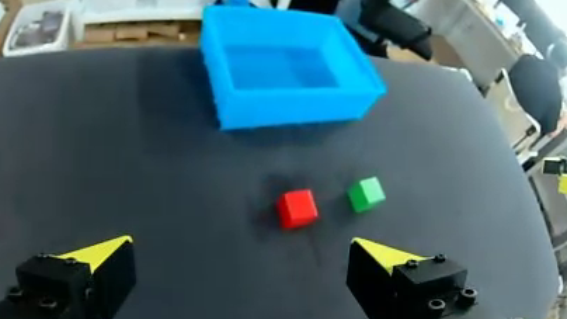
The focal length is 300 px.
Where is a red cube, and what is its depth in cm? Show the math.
Pixel: (299, 211)
Endpoints: (291, 191), (302, 225)
Size in pixels = sqrt((302 - 291)^2 + (225 - 191)^2) = 36 px
Actual size ≈ 3.6 cm
Distance = focal length * actual size / size in pixels = 300 * 3.6 / 36 = 30.0 cm
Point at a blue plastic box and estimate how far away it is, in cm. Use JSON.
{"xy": [282, 66], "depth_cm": 44.9}
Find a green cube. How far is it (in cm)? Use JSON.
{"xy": [367, 193], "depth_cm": 31.9}
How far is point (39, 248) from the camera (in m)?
0.221
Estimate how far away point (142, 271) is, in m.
0.242
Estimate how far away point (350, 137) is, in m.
0.403
